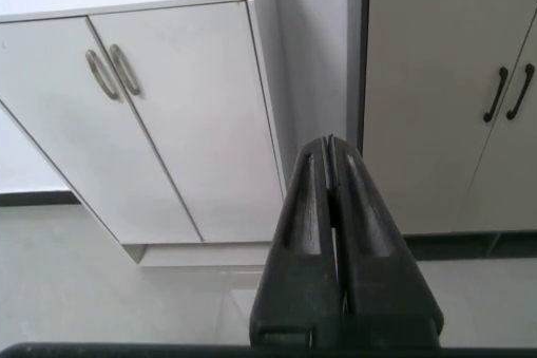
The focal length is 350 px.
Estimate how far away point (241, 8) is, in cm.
55.6
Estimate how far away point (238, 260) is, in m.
1.142
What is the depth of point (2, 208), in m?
1.407
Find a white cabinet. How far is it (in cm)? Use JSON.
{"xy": [126, 115], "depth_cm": 70.2}
